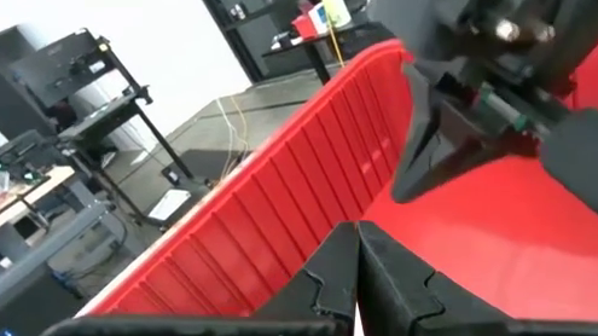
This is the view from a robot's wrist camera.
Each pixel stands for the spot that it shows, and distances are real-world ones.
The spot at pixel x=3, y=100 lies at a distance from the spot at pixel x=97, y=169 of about 1.52 m.
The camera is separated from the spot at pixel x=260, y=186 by 0.47 m.
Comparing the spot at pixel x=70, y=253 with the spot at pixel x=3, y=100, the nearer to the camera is the spot at pixel x=70, y=253.
